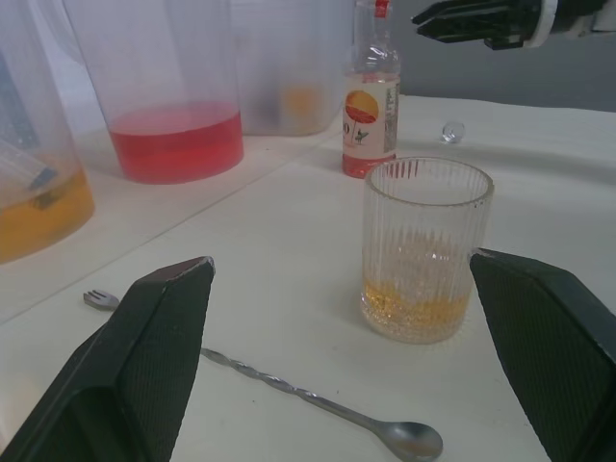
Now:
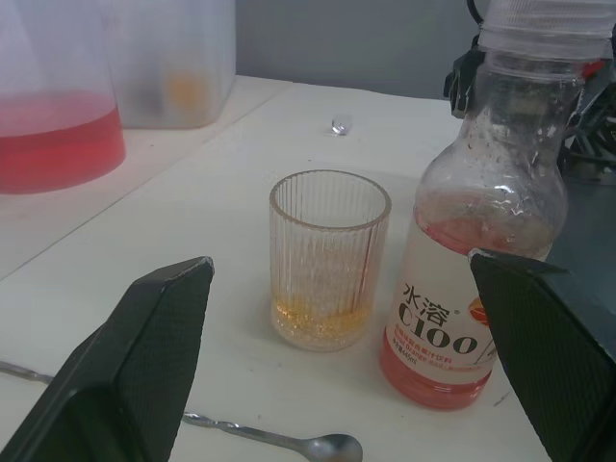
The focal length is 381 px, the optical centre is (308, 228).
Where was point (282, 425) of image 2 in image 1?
[360, 405]
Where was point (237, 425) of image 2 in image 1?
[314, 395]
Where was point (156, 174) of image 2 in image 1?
[268, 173]
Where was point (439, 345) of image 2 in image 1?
hidden
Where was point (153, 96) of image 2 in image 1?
[271, 105]
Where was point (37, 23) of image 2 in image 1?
[183, 41]
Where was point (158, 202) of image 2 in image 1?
[267, 196]
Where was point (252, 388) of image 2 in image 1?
[335, 365]
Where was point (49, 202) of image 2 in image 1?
[178, 193]
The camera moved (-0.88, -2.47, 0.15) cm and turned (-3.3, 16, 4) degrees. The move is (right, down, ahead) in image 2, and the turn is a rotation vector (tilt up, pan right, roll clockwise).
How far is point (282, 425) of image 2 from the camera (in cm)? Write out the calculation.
Match in image 1: (360, 405)
Lens distortion: small
Corrected for the turn = (360, 405) rotated by (3.3, -16, -4) degrees = (264, 378)
Disparity in y = 378 - 425 = -47 px
Pixels from centre = 378 - 228 = 150 px
Depth = (focal length * move down - pixels from centre * move ahead) / disparity = (381 * (-2.47) - 150 * 0.15) / (-47) = (-941.07 - 22.5) / (-47) = -963.57 / (-47) = 20.5 cm
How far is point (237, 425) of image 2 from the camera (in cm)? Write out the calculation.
Match in image 1: (314, 395)
Lens distortion: small
Corrected for the turn = (314, 395) rotated by (3.3, -16, -4) degrees = (218, 377)
Disparity in y = 377 - 425 = -48 px
Pixels from centre = 377 - 228 = 149 px
Depth = (focal length * move down - pixels from centre * move ahead) / disparity = (381 * (-2.47) - 149 * 0.15) / (-48) = (-941.07 - 22.35) / (-48) = -963.42 / (-48) = 20.1 cm
